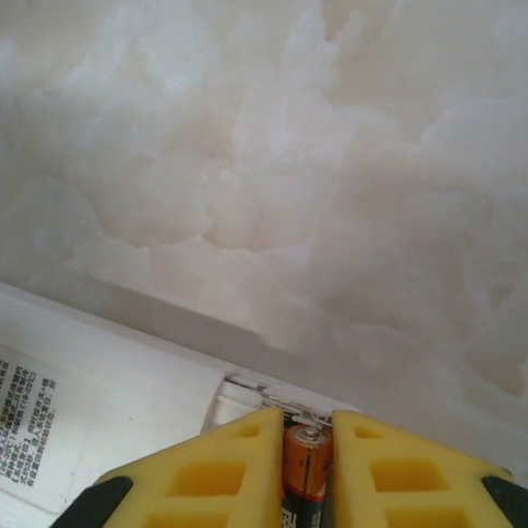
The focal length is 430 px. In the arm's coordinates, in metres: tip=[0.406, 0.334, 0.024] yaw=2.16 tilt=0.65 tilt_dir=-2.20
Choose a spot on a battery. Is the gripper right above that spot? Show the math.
Battery: at (307, 462)
Going straight down, the gripper lands at: (308, 432)
Offset right in the picture ≈ 0.001 m
Offset up in the picture ≈ -0.003 m
Picture right, in the arm's axes = (cos(yaw), sin(yaw)) = (cos(2.16), sin(2.16)) = (-0.556, 0.831)
Picture up, in the arm's axes = (-sin(yaw), cos(yaw)) = (-0.831, -0.556)
Move = offset right × picture right + offset up × picture up = 0.001 × (-0.556, 0.831) + (-0.003) × (-0.831, -0.556) = (0.002, 0.002) m
New position = tip + move = (0.406, 0.334) + (0.002, 0.002) = (0.408, 0.336) m
Distance to move = √(0.002² + 0.002²) = 0.003 m
Lined up (within 0.02 m)? 0.003 < 0.02, so yes
